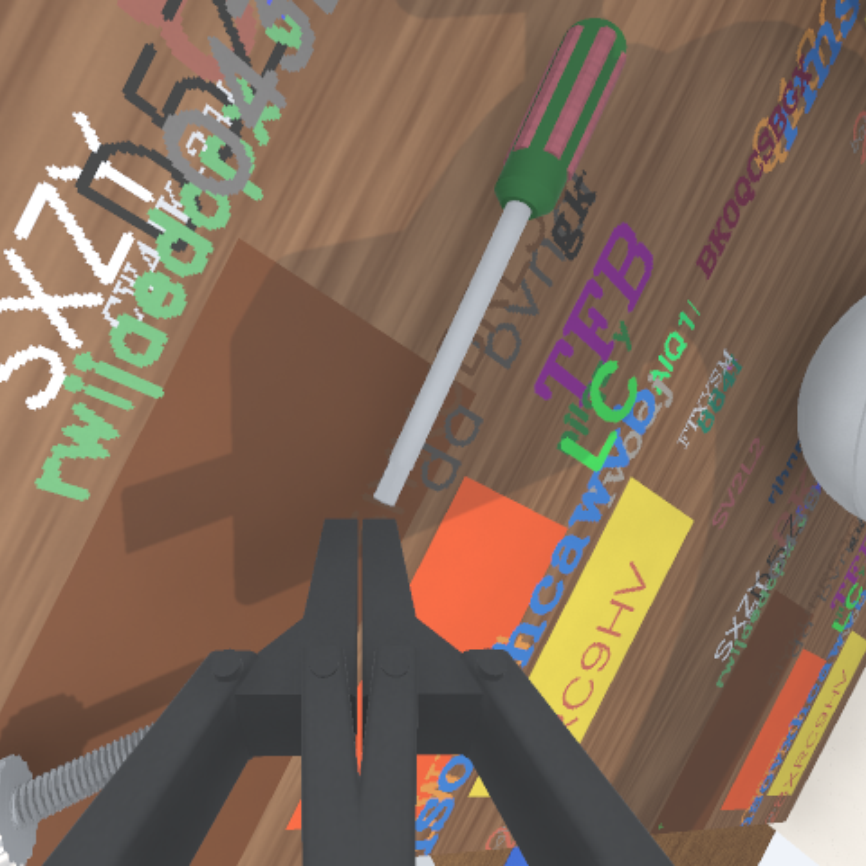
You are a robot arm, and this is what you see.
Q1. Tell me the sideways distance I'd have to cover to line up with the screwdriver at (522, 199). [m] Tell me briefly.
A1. 0.038 metres right, roughly.

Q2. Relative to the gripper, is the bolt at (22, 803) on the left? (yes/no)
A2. yes

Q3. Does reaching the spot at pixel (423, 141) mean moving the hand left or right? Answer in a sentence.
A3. Pretty sure it's right.

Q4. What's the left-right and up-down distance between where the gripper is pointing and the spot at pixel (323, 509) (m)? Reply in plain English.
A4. Needs 0.009 metres left and 0.003 metres up to point at the spot at pixel (323, 509).

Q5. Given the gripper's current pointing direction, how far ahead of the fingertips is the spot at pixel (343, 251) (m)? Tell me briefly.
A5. Roughly 0.030 metres ahead of the tips.

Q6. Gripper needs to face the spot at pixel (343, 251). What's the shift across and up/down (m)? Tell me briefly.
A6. 0.003 metres left and 0.062 metres up, then it's aligned.

